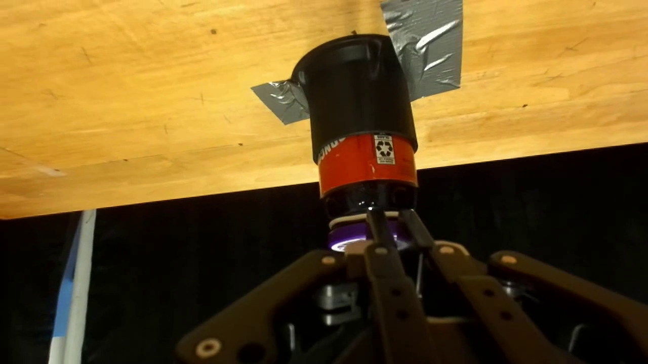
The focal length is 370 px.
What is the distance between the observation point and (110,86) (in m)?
0.293

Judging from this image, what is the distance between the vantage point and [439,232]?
73.2cm

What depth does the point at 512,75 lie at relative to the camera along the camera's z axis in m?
0.322

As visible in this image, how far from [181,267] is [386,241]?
74.6cm

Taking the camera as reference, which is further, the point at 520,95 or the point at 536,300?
the point at 520,95

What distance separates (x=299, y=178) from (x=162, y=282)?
17.94 inches

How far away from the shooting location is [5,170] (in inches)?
16.79

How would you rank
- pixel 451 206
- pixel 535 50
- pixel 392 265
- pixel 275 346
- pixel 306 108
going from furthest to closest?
pixel 451 206 > pixel 306 108 > pixel 535 50 > pixel 392 265 > pixel 275 346

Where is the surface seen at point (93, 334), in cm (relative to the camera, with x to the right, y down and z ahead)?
(-48.7, 31.6, 77.9)

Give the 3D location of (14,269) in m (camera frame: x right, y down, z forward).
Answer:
(-0.643, 0.176, 0.768)

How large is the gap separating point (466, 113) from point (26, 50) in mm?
370

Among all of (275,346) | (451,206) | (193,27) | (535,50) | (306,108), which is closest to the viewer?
(275,346)

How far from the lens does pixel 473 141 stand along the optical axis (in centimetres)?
45.2

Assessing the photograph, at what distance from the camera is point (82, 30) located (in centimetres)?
23.6

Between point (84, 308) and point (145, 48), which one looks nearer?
point (145, 48)

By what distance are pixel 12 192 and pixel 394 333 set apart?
59.6 centimetres

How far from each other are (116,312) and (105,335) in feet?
0.162

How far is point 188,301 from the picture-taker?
30.10 inches

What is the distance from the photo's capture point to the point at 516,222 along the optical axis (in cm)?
72.4

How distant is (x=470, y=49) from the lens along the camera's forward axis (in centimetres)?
28.3

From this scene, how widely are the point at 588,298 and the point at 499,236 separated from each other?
0.680 metres

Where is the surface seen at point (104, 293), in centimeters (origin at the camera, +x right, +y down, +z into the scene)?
(-47.7, 23.6, 80.0)

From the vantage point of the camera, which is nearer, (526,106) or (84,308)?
(526,106)
